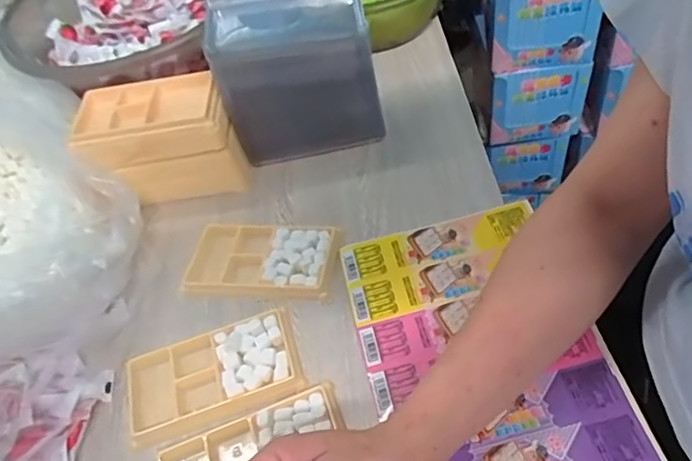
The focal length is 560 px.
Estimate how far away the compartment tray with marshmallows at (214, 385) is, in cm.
43.3
